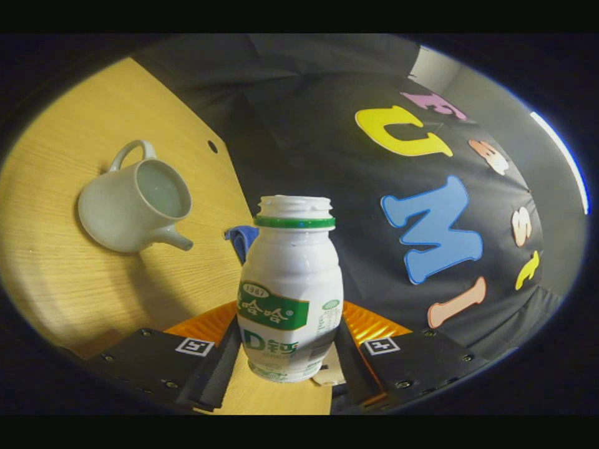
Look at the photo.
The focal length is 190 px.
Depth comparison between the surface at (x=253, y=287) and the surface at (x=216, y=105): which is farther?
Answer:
The surface at (x=216, y=105).
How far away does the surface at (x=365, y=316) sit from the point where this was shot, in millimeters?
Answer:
Approx. 107 mm.
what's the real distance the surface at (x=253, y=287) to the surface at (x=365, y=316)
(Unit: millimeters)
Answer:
Approx. 80 mm.
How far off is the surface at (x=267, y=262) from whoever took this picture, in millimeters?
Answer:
Approx. 86 mm.
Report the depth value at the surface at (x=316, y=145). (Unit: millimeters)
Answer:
Approx. 562 mm.
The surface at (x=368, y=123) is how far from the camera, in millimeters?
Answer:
Approx. 537 mm.
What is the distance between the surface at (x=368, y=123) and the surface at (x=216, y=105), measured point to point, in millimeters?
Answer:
Approx. 525 mm.
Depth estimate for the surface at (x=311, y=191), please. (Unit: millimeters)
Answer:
Approx. 555 mm.
